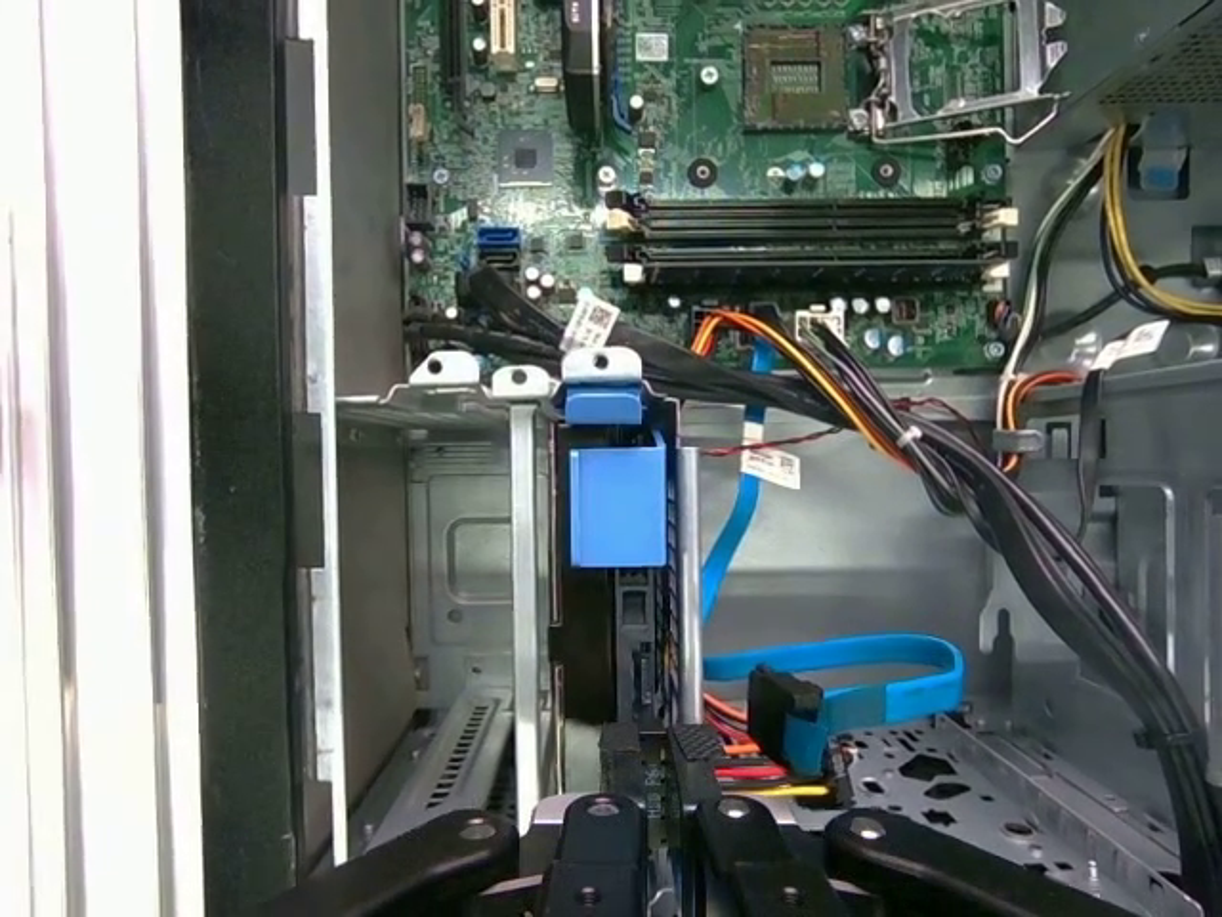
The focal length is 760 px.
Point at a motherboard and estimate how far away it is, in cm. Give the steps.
Position in the image: (673, 161)
Opposite edges: (405, 186), (1007, 186)
Size in pixels = 1007 - 405 = 602 px
Physical size ≈ 24.4 cm
Distance = focal length · physical size / size in pixels = 760 · 24.4 / 602 = 30.8 cm
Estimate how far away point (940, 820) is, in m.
0.240
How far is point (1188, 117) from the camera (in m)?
0.297
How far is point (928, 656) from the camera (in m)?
0.191
